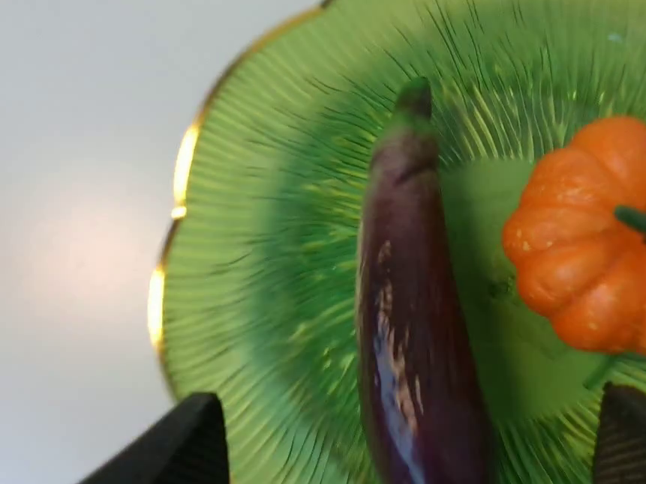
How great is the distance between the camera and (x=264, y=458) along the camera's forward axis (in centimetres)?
23.2

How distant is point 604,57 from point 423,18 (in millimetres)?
70

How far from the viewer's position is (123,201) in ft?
0.88

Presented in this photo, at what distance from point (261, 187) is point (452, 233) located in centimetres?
7.3

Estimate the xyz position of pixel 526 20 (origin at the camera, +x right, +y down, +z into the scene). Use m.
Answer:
(0.078, -0.085, 0.258)

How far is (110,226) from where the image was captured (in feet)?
0.88

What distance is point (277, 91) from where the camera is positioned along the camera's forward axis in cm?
26.0

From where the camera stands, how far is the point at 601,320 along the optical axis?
20.9cm

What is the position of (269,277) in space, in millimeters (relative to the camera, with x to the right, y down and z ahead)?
(-19, 13, 251)

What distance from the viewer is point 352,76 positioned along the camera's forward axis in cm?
25.9

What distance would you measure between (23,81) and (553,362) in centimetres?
23.2

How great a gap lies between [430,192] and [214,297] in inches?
3.48

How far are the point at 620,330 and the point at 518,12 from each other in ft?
0.42

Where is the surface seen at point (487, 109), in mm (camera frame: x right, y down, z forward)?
(63, -51, 257)

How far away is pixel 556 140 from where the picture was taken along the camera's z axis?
0.25 m

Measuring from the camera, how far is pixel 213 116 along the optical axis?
26.1 cm

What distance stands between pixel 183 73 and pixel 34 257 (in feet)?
0.30

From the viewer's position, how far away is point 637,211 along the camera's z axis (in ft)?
0.70
